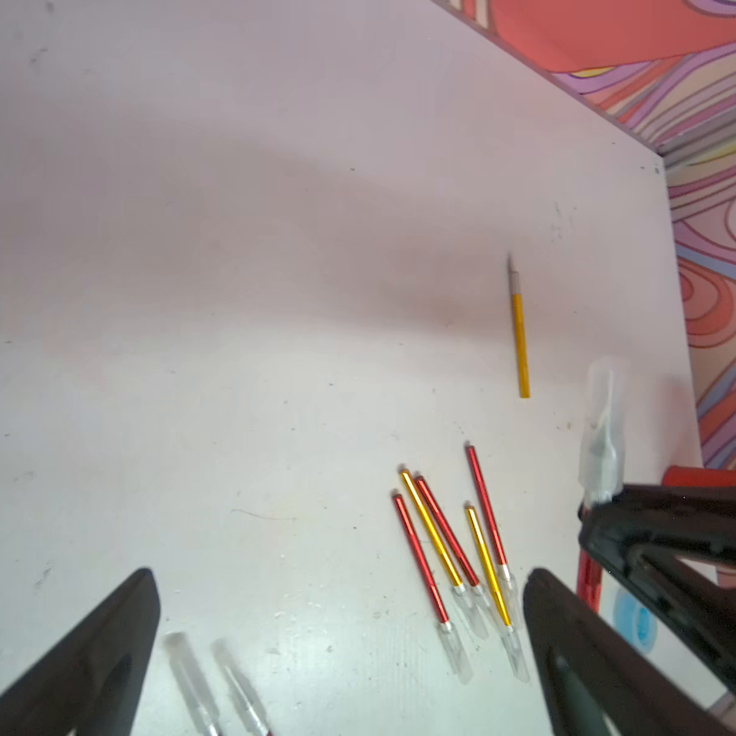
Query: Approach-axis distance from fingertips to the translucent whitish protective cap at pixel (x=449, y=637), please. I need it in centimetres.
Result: I'd say 12.3cm.
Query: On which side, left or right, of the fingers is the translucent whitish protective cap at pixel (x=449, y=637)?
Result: Going by the photo, right.
